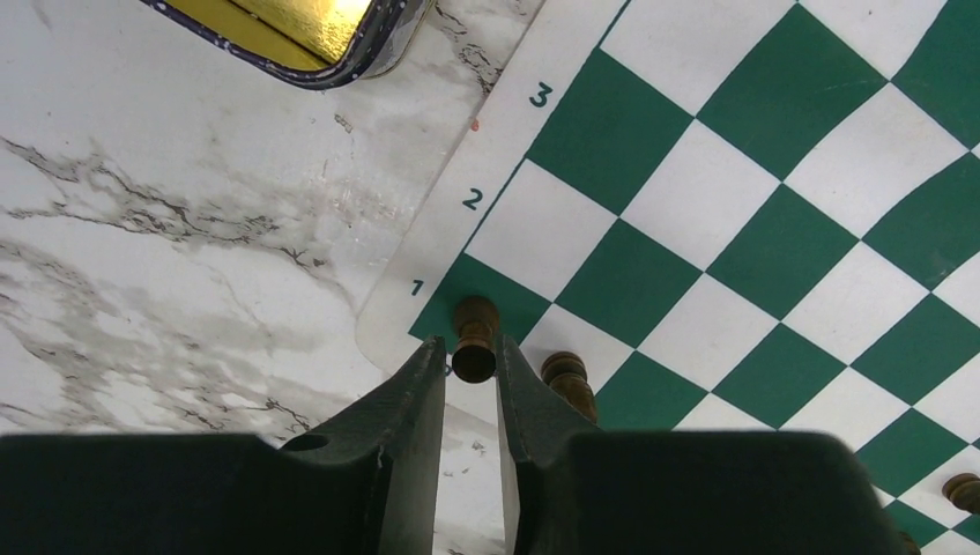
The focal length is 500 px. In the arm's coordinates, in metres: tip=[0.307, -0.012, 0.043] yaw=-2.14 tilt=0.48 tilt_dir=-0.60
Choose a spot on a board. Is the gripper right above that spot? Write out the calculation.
Board: pixel (703, 207)
Spot straight below the gripper: (471, 320)
Offset right in the image ≈ 0.076 m
Offset up in the image ≈ 0.035 m
Image right, in the arm's axes = (cos(yaw), sin(yaw)) = (cos(-2.14), sin(-2.14)) = (-0.539, -0.842)
Image up, in the arm's axes = (-sin(yaw), cos(yaw)) = (0.842, -0.539)
Move = offset right * image right + offset up * image up = 0.076 * (-0.539, -0.842) + 0.035 * (0.842, -0.539) = (-0.011, -0.083) m
Target = tip + move = (0.307, -0.012) + (-0.011, -0.083) = (0.296, -0.095) m
Length of the move = sqrt((-0.011)^2 + (-0.083)^2) = 0.084 m
Lined up (within 0.02 m)? 0.084 >= 0.02, so no
